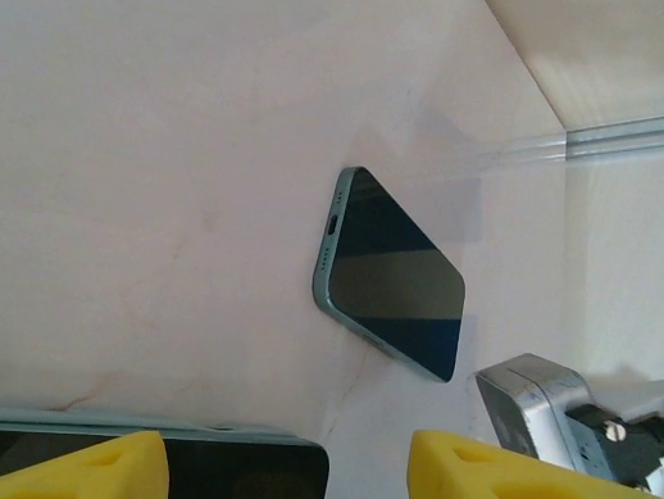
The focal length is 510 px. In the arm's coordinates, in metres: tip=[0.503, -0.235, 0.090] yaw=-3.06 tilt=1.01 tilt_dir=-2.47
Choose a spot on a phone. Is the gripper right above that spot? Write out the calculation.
Phone: pixel (385, 281)
Where the gripper would land: (87, 408)
Gap right in the picture ≈ 0.152 m
Gap up in the picture ≈ 0.034 m
Picture right, in the arm's axes = (cos(yaw), sin(yaw)) = (cos(-3.06), sin(-3.06)) = (-0.997, -0.082)
Picture up, in the arm's axes = (-sin(yaw), cos(yaw)) = (0.082, -0.997)
Move = gap right * picture right + gap up * picture up = 0.152 * (-0.997, -0.082) + 0.034 * (0.082, -0.997) = (-0.149, -0.046) m
Goal = tip + move = (0.503, -0.235) + (-0.149, -0.046) = (0.354, -0.281) m
Length of the move = sqrt((-0.149)^2 + (-0.046)^2) = 0.156 m
Lined up (within 0.02 m)? 0.156 >= 0.02, so no
